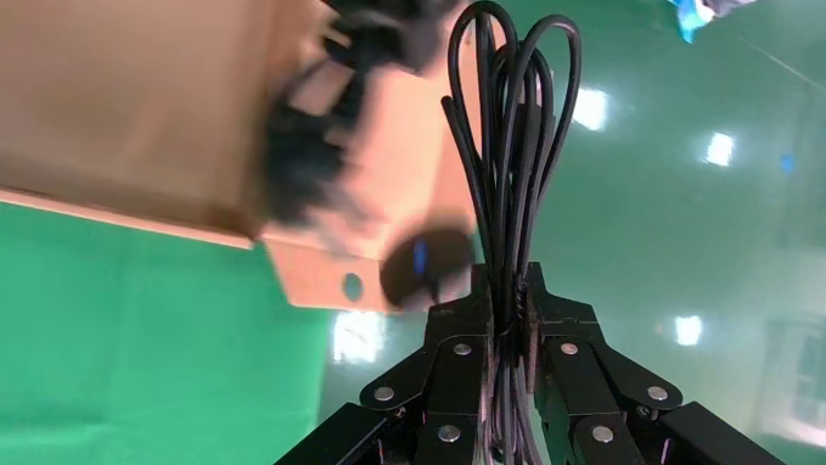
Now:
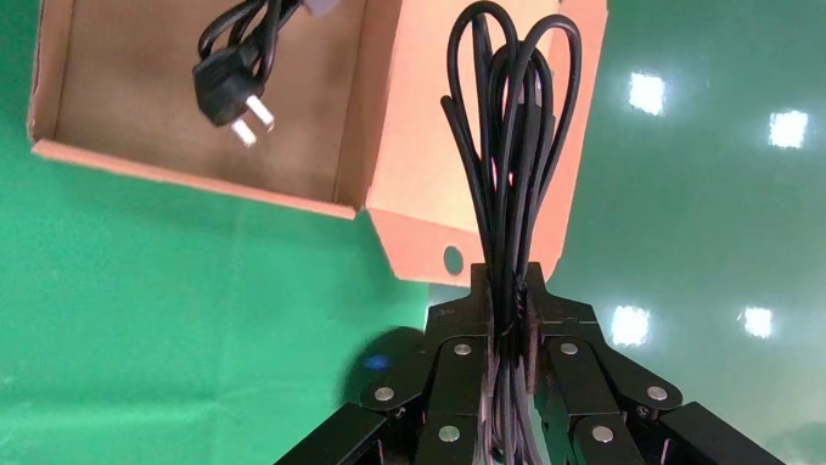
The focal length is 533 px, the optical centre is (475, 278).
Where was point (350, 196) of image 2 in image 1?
[245, 227]
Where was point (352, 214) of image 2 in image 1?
[247, 244]
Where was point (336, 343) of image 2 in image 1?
[234, 366]
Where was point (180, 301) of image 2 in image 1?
[68, 327]
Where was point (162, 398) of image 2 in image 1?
[47, 423]
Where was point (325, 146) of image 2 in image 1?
[222, 175]
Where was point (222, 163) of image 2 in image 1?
[112, 192]
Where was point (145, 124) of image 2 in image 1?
[28, 154]
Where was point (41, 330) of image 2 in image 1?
out of view
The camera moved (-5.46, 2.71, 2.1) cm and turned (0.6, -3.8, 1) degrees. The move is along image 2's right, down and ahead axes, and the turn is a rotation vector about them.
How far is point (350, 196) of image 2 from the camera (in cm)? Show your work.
In image 1: (245, 227)
Lens distortion: small
Without the rotation = (245, 227) rotated by (-0.6, 3.8, -1) degrees = (285, 237)
Parallax in x = 285 - 350 = -65 px
Pixels from centre = 285 - 475 = -190 px
Depth = (focal length * move right - pixels from centre * move ahead) / parallax = (533 * (-5.46) - (-190) * 2.1) / (-65) = (-2910.18 - (-399)) / (-65) = -2511.18 / (-65) = 38.6 cm
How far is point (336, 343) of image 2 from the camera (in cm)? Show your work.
In image 1: (234, 366)
Lens distortion: small
Without the rotation = (234, 366) rotated by (-0.6, 3.8, -1) degrees = (277, 373)
Parallax in x = 277 - 336 = -59 px
Pixels from centre = 277 - 475 = -198 px
Depth = (focal length * move right - pixels from centre * move ahead) / parallax = (533 * (-5.46) - (-198) * 2.1) / (-59) = (-2910.18 - (-415.8)) / (-59) = -2494.38 / (-59) = 42.3 cm
